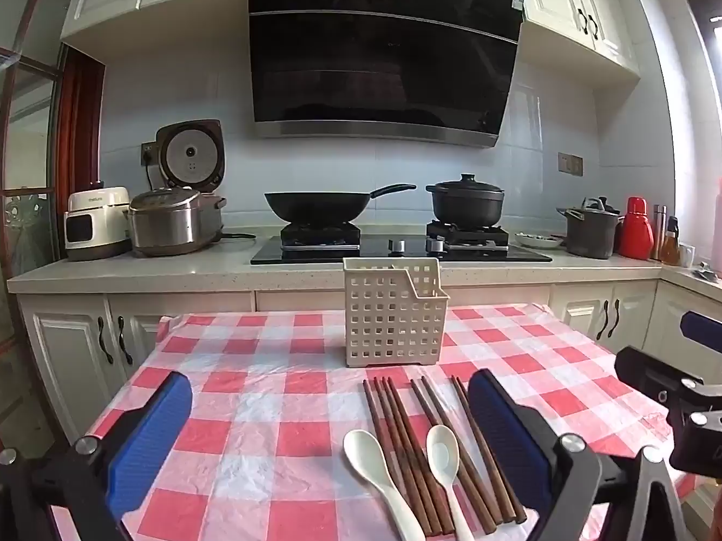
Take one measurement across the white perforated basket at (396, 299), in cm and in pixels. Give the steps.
Physical span ≈ 14.0 cm
Opposite edges: (346, 312), (445, 310)
Span in the image = √((445 − 346)² + (312 − 310)²) = 99 px
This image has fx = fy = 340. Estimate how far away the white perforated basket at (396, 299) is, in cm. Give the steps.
Distance from the camera = focal length × physical span / span in the image = 340 × 14.0 / 99 = 48.1 cm
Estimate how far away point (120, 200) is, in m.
0.912
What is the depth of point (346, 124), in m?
1.061
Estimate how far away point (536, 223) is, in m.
1.294
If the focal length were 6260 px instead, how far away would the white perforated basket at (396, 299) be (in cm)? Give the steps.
Distance from the camera = focal length × physical span / span in the image = 6260 × 14.0 / 99 = 885.3 cm
